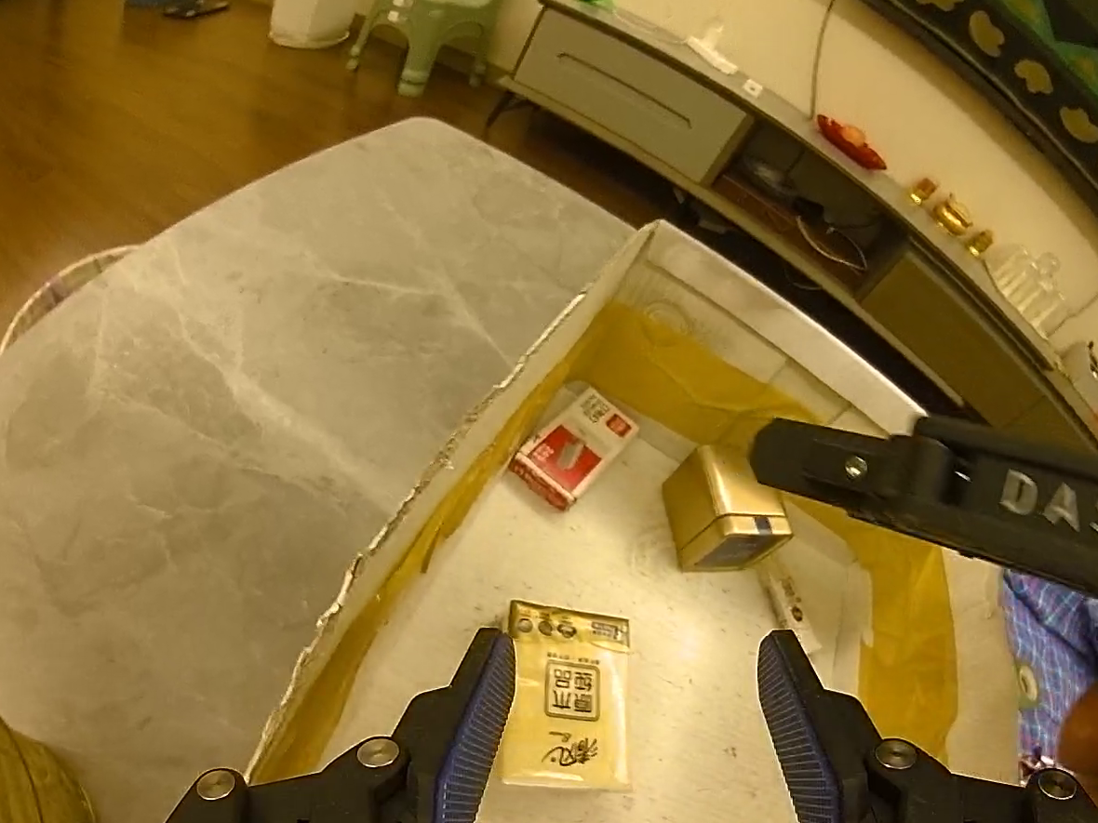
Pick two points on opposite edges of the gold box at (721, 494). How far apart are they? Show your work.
Real size ≈ 7.0 cm
Edges: (709, 445), (741, 569)
Size in the image = √((741 - 709)² + (569 - 445)²) = 128 px
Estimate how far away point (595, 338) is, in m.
0.298
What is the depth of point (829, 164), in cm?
118.4
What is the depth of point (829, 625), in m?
0.331
